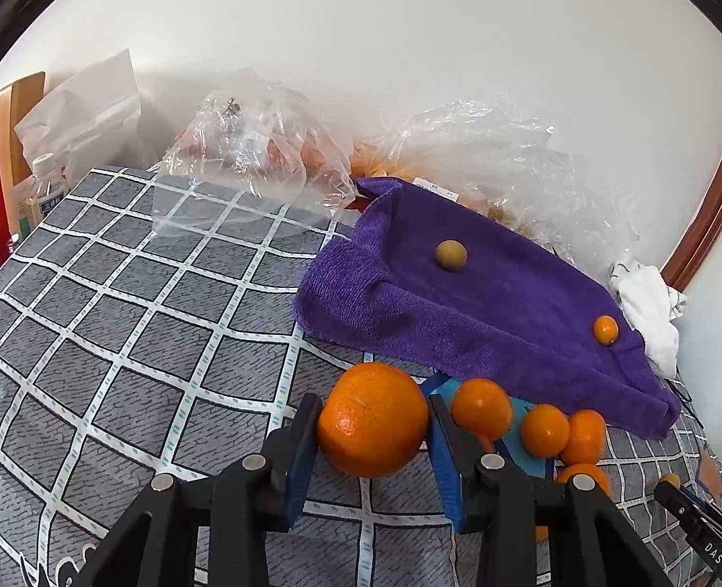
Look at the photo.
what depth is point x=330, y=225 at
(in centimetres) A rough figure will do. 26 centimetres
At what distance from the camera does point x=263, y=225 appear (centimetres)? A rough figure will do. 23 centimetres
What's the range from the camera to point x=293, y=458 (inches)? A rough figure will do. 3 inches
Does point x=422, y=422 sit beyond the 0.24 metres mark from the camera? no
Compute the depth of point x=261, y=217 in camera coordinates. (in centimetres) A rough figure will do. 24 centimetres
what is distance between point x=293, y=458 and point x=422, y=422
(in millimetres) 46 millimetres
